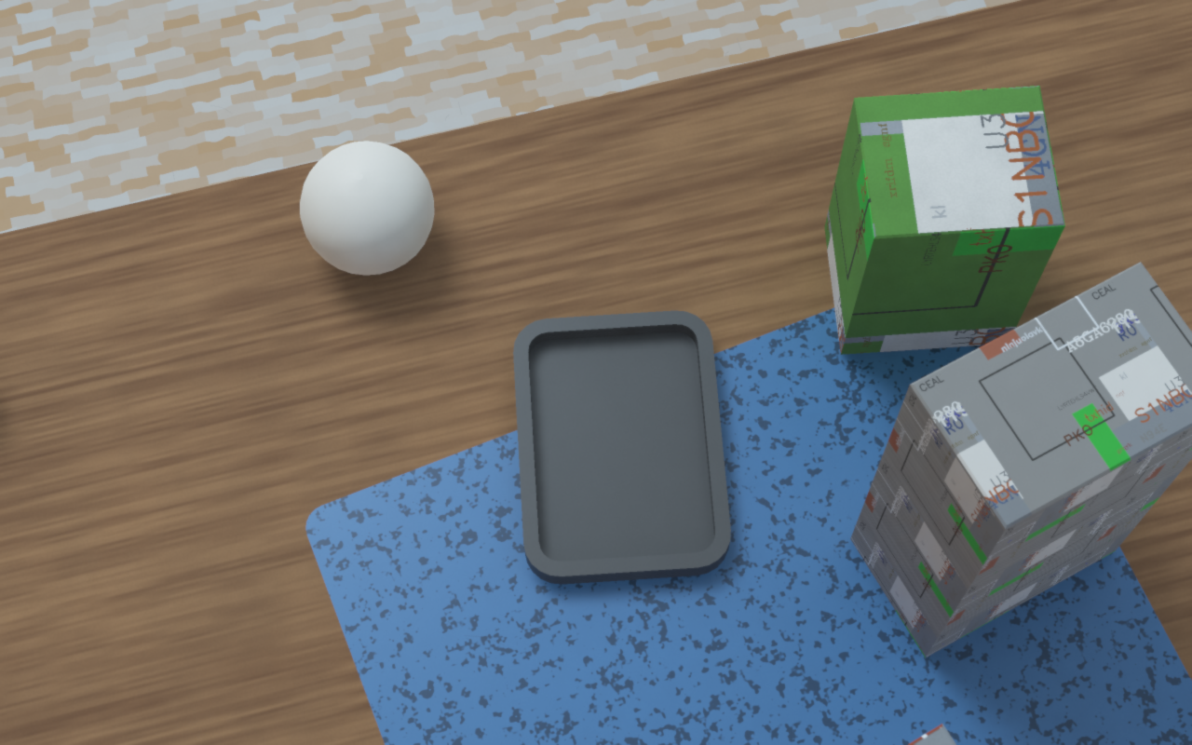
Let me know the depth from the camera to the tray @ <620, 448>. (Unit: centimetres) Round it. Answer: 81
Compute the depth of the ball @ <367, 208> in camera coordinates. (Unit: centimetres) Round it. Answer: 79
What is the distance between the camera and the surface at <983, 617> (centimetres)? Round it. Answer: 76
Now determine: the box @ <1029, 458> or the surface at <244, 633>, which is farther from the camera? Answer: surface at <244, 633>
